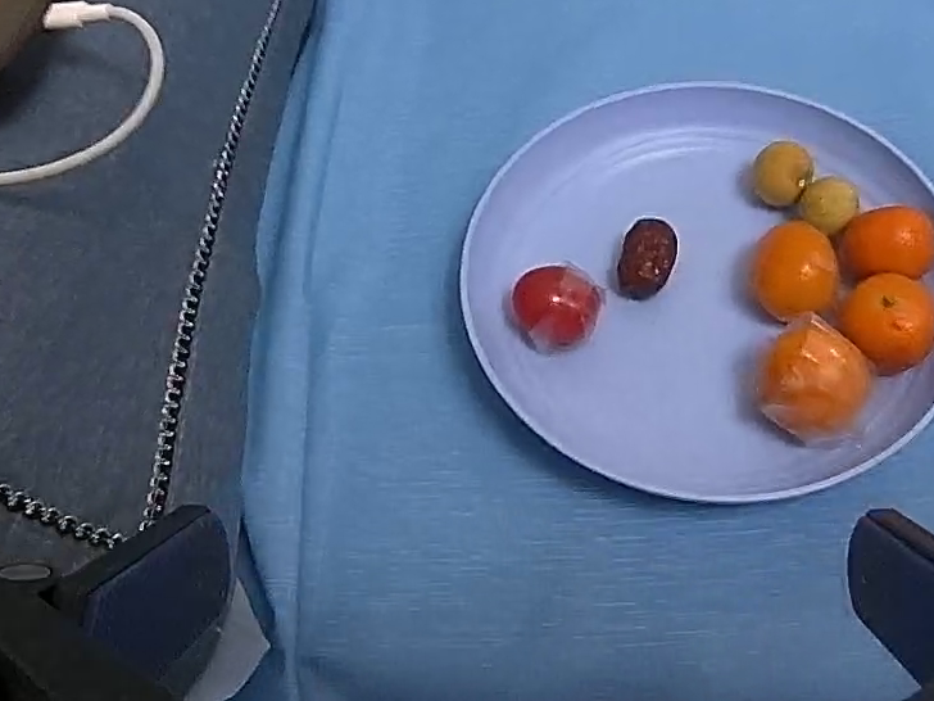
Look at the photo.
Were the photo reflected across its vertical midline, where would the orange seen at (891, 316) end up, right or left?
left
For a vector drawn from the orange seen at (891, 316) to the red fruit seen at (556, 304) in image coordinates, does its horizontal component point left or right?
left
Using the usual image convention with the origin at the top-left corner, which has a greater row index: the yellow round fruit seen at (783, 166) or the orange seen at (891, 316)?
the orange
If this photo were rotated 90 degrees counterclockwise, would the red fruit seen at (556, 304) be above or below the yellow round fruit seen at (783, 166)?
below
